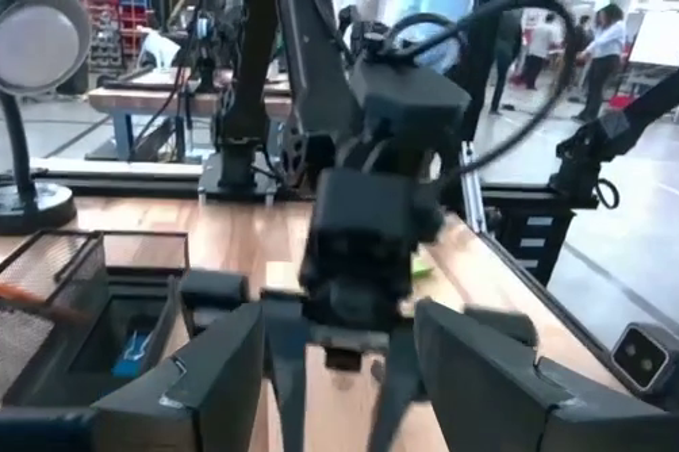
Which way, left or right in the camera's view, would the orange pencil near (10,290) move if kicked on the side turned away from the small blue block near (133,355)?
right

Should a rope on the small blue block near (133,355) be pulled leftwards to centre it in the frame?
no

Turn this picture through a full turn: is the orange pencil near (10,290) then on the left or right of it?
left

